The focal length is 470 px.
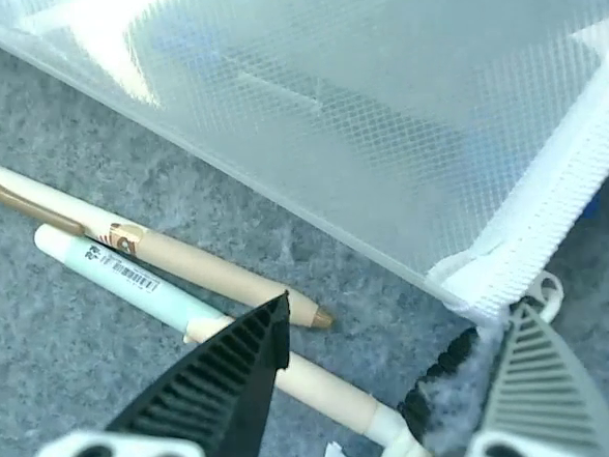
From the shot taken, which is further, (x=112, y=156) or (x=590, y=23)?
(x=112, y=156)

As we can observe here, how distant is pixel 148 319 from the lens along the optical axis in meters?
0.168

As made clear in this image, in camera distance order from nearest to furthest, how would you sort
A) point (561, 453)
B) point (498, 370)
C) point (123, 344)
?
point (561, 453) → point (498, 370) → point (123, 344)

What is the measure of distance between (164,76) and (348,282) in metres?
0.092

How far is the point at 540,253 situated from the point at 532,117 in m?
0.043

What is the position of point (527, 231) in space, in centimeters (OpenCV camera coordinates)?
(5.6, 0.1, 11.9)

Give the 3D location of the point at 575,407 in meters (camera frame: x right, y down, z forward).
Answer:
(0.046, 0.031, 0.080)

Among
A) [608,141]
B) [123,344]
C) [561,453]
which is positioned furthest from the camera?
[123,344]

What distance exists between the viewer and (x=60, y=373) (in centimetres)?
17.8

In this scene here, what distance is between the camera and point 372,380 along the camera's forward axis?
15.3 cm

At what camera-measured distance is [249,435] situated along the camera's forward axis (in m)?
0.096

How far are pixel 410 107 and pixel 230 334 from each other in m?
0.085

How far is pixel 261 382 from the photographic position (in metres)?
0.105

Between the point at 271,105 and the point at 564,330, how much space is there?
113mm

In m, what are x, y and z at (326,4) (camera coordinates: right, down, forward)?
(0.007, -0.068, 0.144)

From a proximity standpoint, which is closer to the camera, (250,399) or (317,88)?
(250,399)

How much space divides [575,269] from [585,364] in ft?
0.094

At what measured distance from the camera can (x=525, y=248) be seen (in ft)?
0.388

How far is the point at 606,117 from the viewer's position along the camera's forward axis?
0.118m

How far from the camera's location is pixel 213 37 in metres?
0.152

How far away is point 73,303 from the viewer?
0.174m

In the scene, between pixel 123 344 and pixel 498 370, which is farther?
pixel 123 344
